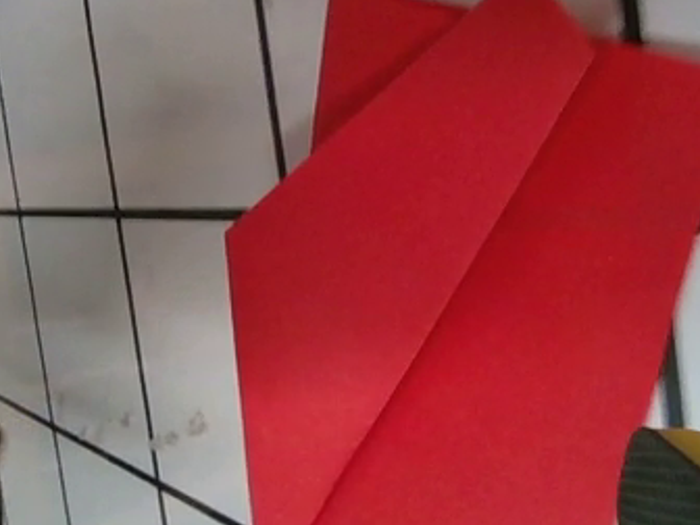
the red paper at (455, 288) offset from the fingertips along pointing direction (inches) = 3
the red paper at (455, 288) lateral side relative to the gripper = right
